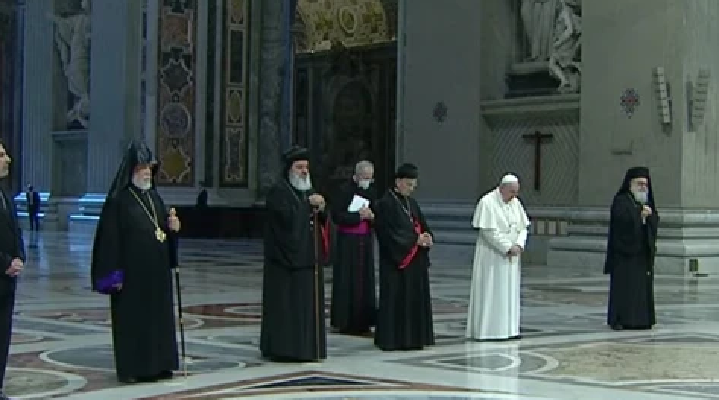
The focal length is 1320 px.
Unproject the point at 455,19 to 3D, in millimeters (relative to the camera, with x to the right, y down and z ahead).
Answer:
(1466, -2764, 20248)

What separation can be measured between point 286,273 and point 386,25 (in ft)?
78.5

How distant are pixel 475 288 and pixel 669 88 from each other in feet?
25.2

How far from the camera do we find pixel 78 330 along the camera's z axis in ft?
34.2

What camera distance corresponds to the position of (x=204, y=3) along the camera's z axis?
25.4m

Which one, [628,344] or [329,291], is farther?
[329,291]

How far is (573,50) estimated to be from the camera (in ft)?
61.8

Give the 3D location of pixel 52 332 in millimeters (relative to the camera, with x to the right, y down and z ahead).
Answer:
(-2392, 1032, 10303)

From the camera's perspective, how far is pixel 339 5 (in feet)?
110

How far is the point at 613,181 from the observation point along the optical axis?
17.4 metres

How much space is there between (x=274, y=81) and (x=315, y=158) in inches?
215

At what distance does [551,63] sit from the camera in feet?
62.2

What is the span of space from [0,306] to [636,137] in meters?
11.8

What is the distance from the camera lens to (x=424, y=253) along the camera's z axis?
10.0 metres

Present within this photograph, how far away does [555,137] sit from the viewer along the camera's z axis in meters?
18.9

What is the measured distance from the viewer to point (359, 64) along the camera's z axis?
32822 millimetres

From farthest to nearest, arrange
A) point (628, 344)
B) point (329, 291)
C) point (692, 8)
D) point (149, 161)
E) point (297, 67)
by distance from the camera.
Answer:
point (297, 67) → point (692, 8) → point (329, 291) → point (628, 344) → point (149, 161)

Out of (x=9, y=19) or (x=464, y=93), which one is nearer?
(x=464, y=93)

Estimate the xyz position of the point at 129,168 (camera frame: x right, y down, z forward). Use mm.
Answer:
(-1406, -195, 8127)

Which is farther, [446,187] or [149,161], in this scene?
[446,187]

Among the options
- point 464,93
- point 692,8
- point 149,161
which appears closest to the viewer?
point 149,161

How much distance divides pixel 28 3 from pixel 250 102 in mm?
5548

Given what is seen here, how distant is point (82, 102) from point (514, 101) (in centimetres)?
1052
